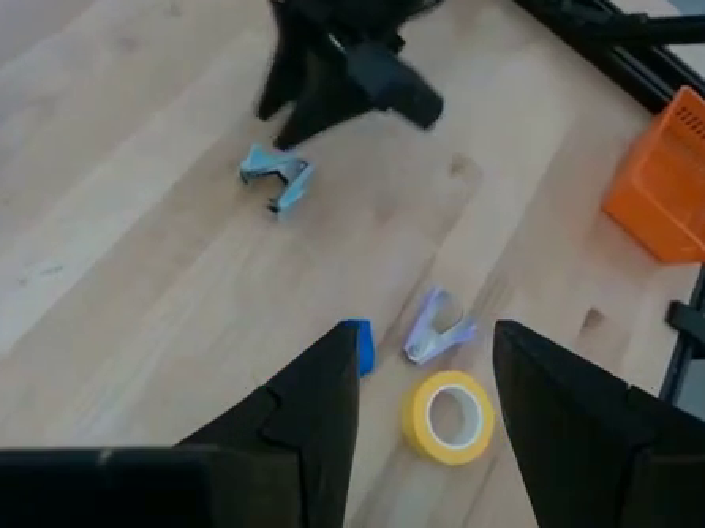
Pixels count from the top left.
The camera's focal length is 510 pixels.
To reach the yellow tape roll at (448, 418), the hand has to go right.
Seen from the wrist camera, the yellow tape roll at (448, 418) sits off the gripper axis vertically, at 18.8 cm down.
Along the gripper's pointing direction, the yellow tape roll at (448, 418) lies ahead of the fingertips by 21.3 cm.
